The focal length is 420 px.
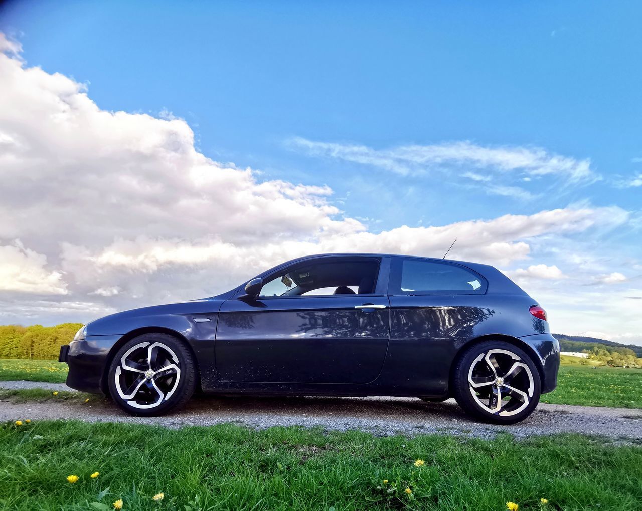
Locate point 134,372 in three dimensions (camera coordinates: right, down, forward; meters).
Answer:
(-1.73, 1.09, 3.91)

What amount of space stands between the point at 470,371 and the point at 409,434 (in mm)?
1066

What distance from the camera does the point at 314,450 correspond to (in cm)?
252

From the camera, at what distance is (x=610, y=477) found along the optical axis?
212 cm

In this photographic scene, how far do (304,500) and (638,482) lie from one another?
162 centimetres

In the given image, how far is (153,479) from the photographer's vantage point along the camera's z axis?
2002 millimetres

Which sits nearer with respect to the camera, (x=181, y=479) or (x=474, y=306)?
(x=181, y=479)

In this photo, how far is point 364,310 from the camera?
396 cm

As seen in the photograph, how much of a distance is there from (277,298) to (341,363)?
34.1 inches

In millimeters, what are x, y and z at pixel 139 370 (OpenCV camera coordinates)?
(-1678, 1062, 3893)

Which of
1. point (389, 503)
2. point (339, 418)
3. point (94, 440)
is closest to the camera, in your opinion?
point (389, 503)

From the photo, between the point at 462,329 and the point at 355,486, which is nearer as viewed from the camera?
the point at 355,486

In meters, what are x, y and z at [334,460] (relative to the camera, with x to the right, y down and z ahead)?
(0.07, 1.11, 2.27)

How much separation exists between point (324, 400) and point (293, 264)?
1.72m

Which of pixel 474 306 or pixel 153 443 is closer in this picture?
pixel 153 443

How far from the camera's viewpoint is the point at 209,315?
4.00 m

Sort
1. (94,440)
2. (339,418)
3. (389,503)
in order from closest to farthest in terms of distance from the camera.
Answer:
1. (389,503)
2. (94,440)
3. (339,418)

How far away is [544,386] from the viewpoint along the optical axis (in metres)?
3.98

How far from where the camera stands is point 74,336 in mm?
4301

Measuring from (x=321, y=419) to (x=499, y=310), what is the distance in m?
1.97

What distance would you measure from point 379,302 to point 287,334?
925 mm

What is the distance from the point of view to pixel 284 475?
203cm

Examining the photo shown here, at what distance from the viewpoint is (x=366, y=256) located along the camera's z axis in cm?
439
